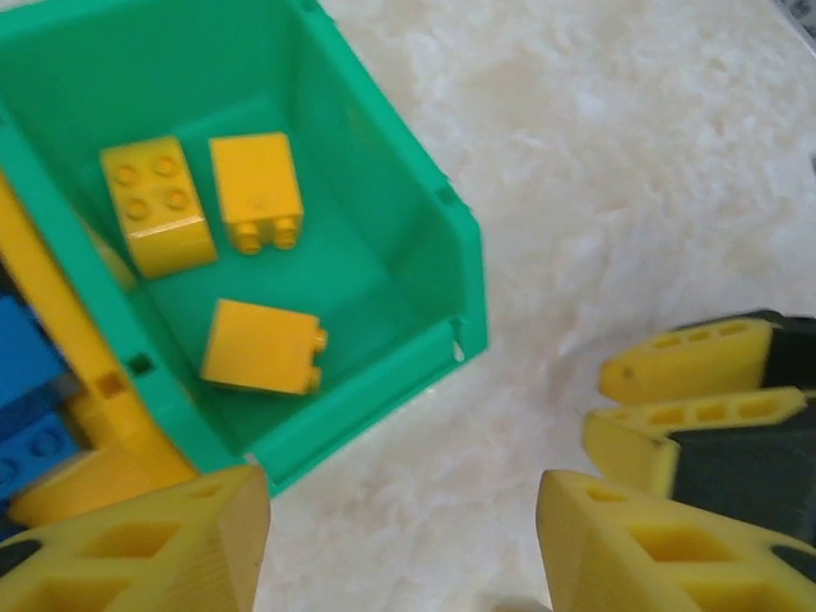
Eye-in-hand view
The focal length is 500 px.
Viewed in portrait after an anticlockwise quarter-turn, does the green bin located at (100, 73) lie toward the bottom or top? Bottom.
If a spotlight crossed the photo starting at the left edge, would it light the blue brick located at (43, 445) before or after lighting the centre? Before.
